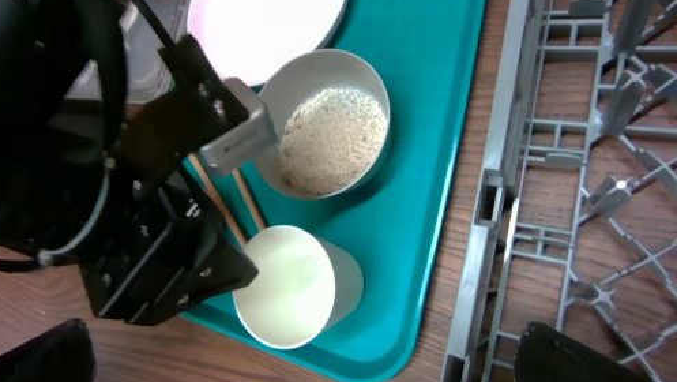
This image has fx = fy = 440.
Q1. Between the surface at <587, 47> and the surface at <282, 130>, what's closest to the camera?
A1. the surface at <587, 47>

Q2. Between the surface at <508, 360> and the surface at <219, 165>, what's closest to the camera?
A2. the surface at <219, 165>

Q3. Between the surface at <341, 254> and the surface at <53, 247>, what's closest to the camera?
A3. the surface at <53, 247>

